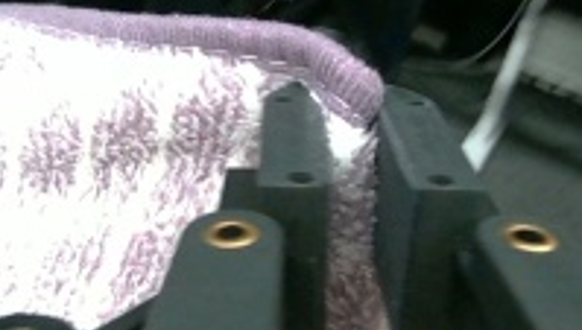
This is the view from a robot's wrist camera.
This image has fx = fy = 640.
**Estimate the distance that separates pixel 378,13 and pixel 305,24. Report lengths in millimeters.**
Around 410mm, point to point.

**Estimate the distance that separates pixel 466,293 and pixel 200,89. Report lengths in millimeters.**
Around 68mm, point to point.

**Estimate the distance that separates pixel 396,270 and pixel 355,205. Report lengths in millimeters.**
Around 18mm, point to point.

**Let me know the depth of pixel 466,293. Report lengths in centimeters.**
7.9cm, roughly.

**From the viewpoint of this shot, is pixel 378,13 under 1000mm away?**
No

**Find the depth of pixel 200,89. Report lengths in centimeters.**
Approximately 12.5cm.

